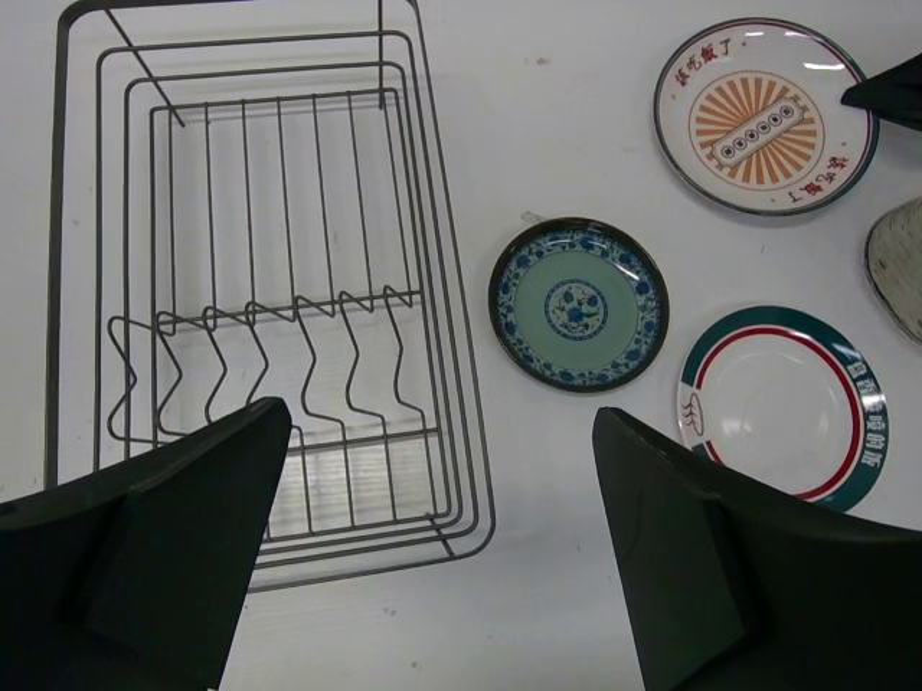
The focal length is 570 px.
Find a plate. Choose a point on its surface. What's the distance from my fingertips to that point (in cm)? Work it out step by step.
Where the fingertips would meet: at (437, 414), depth ≈ 14.9 cm
Plate: at (757, 130), depth ≈ 52.8 cm
Ahead = object depth − fingertip depth = 52.8 − 14.9 = 37.9 cm
Right of the fingertips ≈ 28.5 cm
Down from the fingertips ≈ -22.5 cm
Distance = √(ahead² + right² + down²) = √(37.9² + 28.5² + (-22.5)²) = 52.5 cm
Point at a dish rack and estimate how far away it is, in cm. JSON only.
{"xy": [254, 244], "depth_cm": 47.1}
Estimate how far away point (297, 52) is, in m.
0.52
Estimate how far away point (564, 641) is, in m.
0.41
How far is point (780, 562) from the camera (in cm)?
6.2
